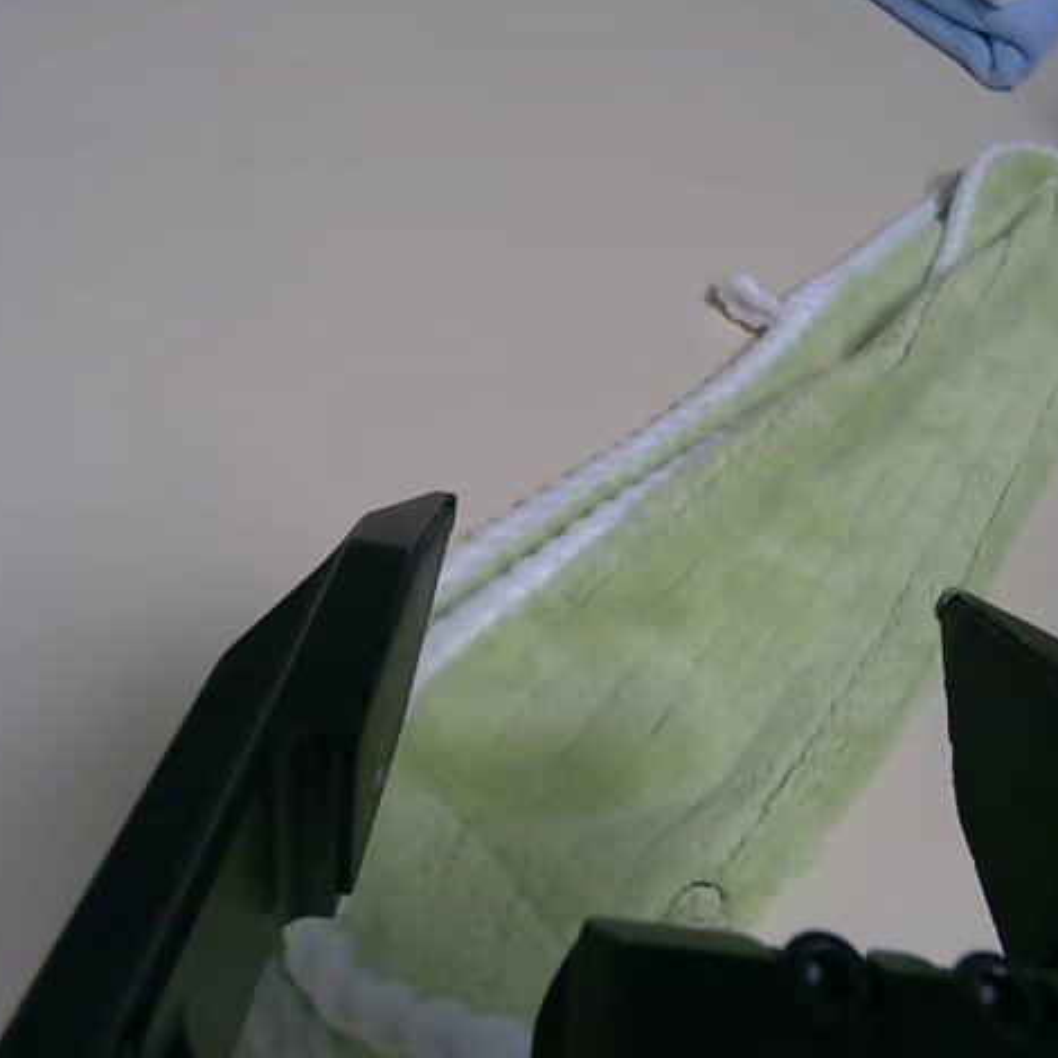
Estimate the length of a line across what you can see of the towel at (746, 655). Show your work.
True size ≈ 12.1 cm
Opposite edges: (514, 509), (890, 746)
Size in pixels = sqrt((890 - 514)^2 + (746 - 509)^2) = 444 px
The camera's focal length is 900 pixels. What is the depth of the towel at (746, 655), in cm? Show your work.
Depth = focal length * true size / size in pixels = 900 * 12.1 / 444 = 24.5 cm
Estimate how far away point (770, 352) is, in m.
0.295
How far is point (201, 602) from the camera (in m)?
0.200
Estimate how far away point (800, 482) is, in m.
0.272
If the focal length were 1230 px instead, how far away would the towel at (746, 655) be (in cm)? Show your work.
Depth = focal length * true size / size in pixels = 1230 * 12.1 / 444 = 33.5 cm
